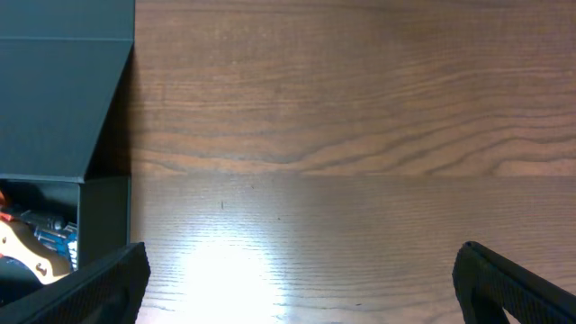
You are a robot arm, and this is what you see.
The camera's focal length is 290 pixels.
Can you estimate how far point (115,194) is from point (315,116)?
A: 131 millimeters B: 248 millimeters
B: 248 millimeters

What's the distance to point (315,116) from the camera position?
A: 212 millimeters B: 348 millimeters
B: 348 millimeters

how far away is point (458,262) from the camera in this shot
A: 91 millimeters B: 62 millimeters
A: 91 millimeters

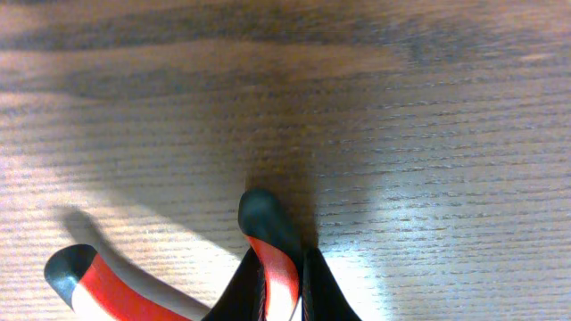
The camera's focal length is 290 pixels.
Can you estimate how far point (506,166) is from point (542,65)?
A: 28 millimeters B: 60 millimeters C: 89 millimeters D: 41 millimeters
A: 28 millimeters

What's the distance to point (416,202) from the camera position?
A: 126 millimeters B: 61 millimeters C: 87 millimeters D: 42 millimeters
C: 87 millimeters

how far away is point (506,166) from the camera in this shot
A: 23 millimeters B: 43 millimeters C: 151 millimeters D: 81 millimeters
D: 81 millimeters

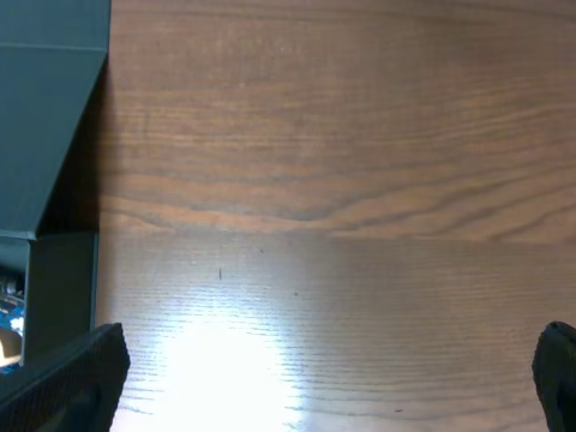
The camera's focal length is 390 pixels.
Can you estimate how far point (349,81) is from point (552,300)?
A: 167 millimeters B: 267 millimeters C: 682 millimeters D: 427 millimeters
B: 267 millimeters

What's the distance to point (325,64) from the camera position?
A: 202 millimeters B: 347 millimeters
B: 347 millimeters

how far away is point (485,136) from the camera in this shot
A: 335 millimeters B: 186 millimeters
A: 335 millimeters

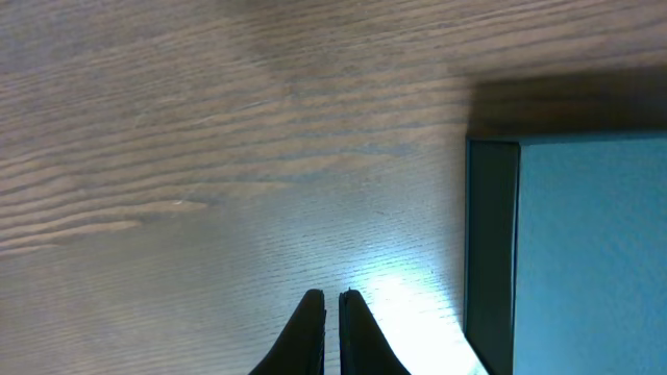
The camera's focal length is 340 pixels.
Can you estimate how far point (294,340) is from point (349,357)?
11 millimeters

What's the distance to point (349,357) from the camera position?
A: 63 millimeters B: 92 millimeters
A: 63 millimeters

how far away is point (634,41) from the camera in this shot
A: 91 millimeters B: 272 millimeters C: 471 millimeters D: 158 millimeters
B: 272 millimeters

